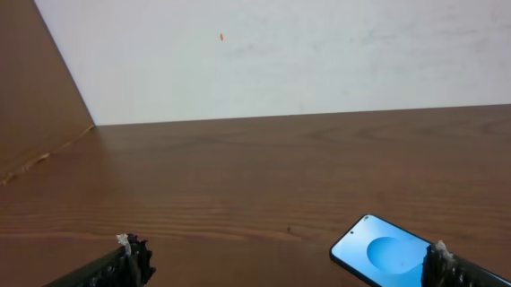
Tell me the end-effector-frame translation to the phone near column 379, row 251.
9.0cm right, then 13.4cm down, then 14.8cm forward
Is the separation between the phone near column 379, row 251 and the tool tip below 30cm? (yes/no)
Yes
